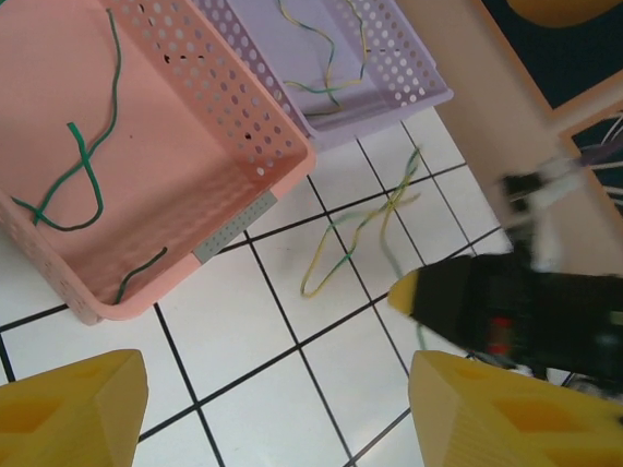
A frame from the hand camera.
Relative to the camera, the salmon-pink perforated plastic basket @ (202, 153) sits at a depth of thirty-nine centimetres.
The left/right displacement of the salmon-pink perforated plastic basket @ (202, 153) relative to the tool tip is seven centimetres to the left.
